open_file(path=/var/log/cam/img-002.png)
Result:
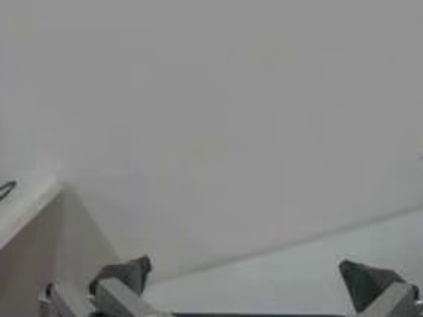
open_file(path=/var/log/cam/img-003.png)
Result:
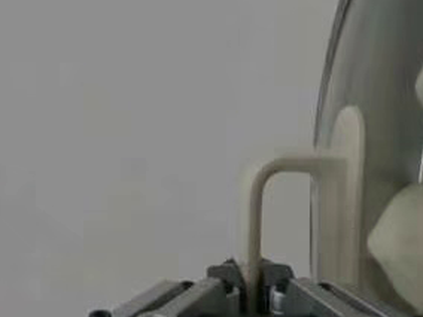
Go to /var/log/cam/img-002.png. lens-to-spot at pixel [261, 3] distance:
26 inches
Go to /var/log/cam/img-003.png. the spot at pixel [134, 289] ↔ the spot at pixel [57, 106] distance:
8 inches
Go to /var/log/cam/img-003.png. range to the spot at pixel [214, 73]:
19 inches
